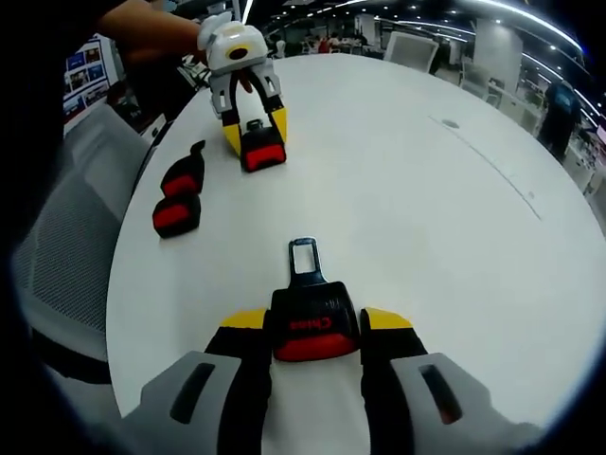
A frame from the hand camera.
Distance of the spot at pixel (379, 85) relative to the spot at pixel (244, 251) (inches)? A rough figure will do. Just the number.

23

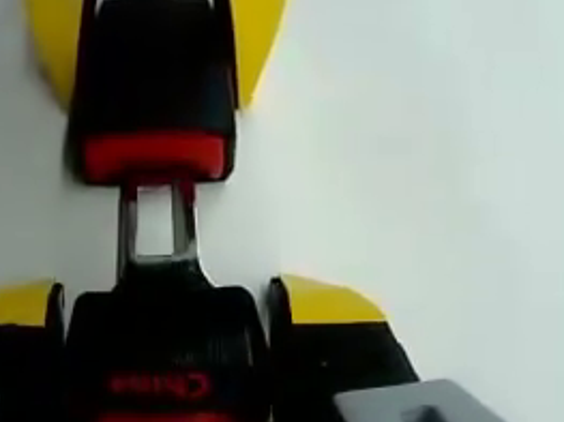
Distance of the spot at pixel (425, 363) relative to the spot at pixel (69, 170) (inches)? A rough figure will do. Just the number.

5

